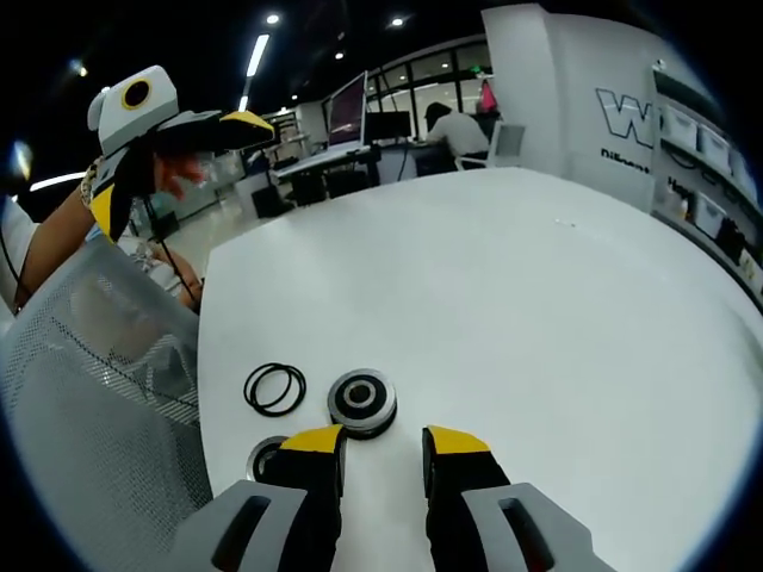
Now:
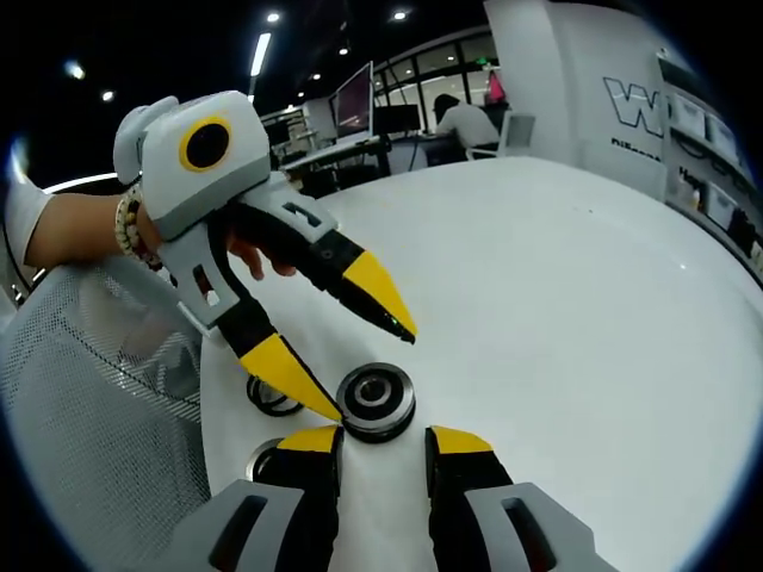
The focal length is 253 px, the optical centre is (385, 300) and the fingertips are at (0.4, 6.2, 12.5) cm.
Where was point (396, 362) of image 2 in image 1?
[379, 366]
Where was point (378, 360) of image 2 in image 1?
[364, 365]
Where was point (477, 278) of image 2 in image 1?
[460, 289]
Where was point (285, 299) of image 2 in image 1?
[274, 304]
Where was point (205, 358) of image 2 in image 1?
[202, 358]
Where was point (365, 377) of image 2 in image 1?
[353, 381]
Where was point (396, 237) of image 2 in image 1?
[384, 248]
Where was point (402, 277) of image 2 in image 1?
[388, 286]
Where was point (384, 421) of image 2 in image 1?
[370, 420]
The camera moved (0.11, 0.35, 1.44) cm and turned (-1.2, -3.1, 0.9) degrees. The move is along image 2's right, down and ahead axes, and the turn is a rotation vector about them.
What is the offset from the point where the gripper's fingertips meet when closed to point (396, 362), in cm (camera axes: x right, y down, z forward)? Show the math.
In image 1: (379, 366)
Lens distortion: small
With the camera's turn undone = (379, 366) rotated by (1.2, 3.1, -0.9) degrees = (394, 360)
Disparity in x = 394 - 396 = -2 px, too small to triangulate
Estimated depth ~ 16.3 cm
Right of the camera = (x - centre x) * depth / focal length = (396 - 385) * 16.3 / 253 = 0.7 cm
Down from the camera = (y - centre y) * depth / focal length = (362 - 300) * 16.3 / 253 = 4.0 cm
Offset = (right, down, depth) - fingertips = (0.7, 4.0, 16.3) - (0.4, 6.2, 12.5) = (0.3, -2.2, 3.8) cm
Between the fingers? no
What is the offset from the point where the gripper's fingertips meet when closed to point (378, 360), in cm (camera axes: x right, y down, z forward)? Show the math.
In image 1: (364, 365)
Lens distortion: small
With the camera's turn undone = (364, 365) rotated by (1.2, 3.1, -0.9) degrees = (379, 359)
Disparity in x = 379 - 378 = 1 px, too small to triangulate
Estimated depth ~ 16.7 cm
Right of the camera = (x - centre x) * depth / focal length = (378 - 385) * 16.7 / 253 = -0.5 cm
Down from the camera = (y - centre y) * depth / focal length = (360 - 300) * 16.7 / 253 = 4.0 cm
Offset = (right, down, depth) - fingertips = (-0.5, 4.0, 16.7) - (0.4, 6.2, 12.5) = (-0.9, -2.2, 4.2) cm
Between the fingers? no
